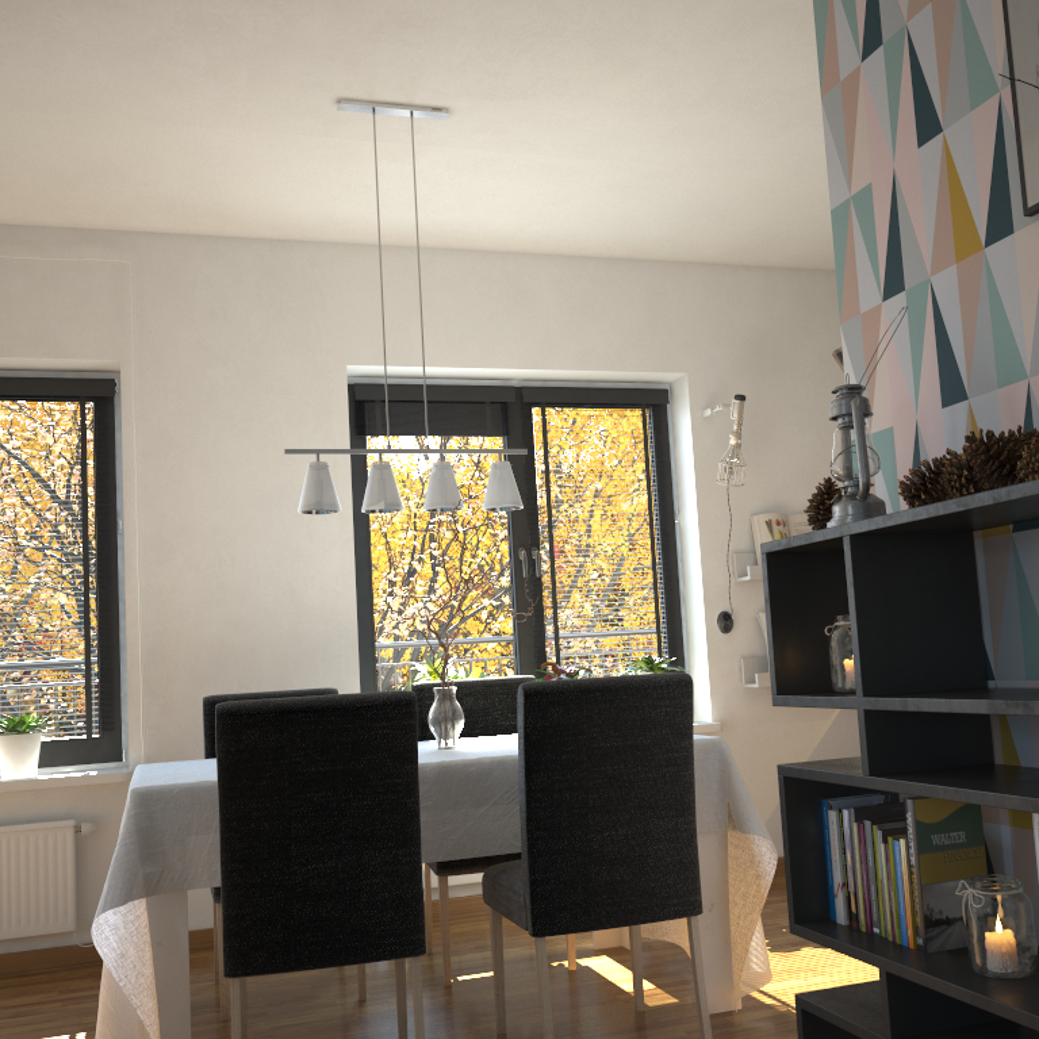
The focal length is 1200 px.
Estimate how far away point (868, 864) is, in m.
2.082
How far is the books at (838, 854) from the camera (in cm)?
215.2
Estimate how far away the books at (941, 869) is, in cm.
190.9
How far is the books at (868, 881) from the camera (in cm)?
207.6
